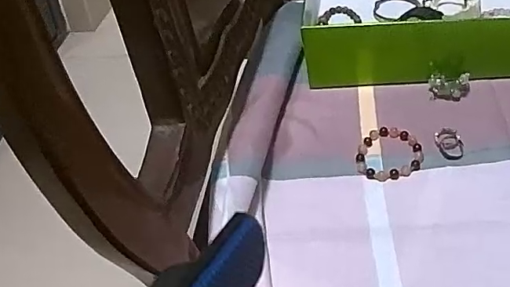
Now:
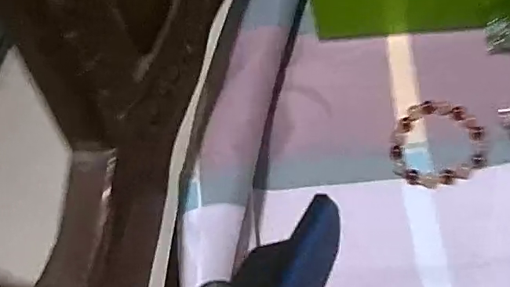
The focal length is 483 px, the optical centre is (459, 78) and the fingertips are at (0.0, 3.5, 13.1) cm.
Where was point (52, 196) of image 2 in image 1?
[138, 152]
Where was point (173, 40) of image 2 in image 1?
[217, 73]
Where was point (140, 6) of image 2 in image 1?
[200, 47]
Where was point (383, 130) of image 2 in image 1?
[352, 146]
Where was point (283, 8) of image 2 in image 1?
[286, 63]
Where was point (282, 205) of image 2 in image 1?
[280, 190]
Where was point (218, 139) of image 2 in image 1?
[240, 141]
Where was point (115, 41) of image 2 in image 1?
[189, 64]
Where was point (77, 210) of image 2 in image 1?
[157, 157]
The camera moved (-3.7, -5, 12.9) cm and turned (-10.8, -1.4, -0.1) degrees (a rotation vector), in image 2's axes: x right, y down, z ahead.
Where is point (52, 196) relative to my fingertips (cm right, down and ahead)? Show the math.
Match in image 1: (138, 152)
Lens distortion: too large to triangulate
Depth ≈ 13.8 cm
Right of the camera ≈ -16.4 cm
Down from the camera ≈ 4.8 cm
Offset = (right, down, depth) - fingertips = (-16.4, 4.8, 13.8) - (0.0, 3.5, 13.1) = (-16.4, 1.3, 0.7) cm
Between the fingers? no
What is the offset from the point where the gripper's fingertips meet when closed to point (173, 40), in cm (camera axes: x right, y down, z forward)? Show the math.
Match in image 1: (217, 73)
Lens distortion: noticeable, but triangulation still works here
With the camera's turn undone = (217, 73) rotated by (10.8, 1.4, 0.1) degrees = (227, -19)
Parallax in y = -19 - 40 = -59 px
Pixels from centre = -19 - 78 = -97 px
Depth = (focal length × move down - pixels from centre × move ahead) / parallax = (483 × (-5) - (-97) × 12.9) / (-59) = (-2415 - (-1251.3)) / (-59) = -1163.7 / (-59) = 19.7 cm
Right of the camera ≈ -13.3 cm
Down from the camera ≈ -1.8 cm
Offset = (right, down, depth) - fingertips = (-13.3, -1.8, 19.7) - (0.0, 3.5, 13.1) = (-13.3, -5.3, 6.6) cm
Between the fingers? no
